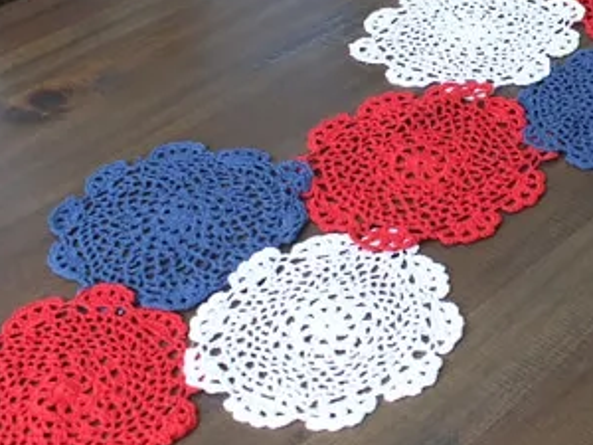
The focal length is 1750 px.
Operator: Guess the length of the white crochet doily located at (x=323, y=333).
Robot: Approximately 0.2 m.
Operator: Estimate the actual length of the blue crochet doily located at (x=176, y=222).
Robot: About 0.2 m.
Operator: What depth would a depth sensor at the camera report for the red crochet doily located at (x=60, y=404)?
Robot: I'd estimate 1.2 m.
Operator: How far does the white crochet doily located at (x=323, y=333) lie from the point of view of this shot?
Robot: About 1.2 m from the camera.
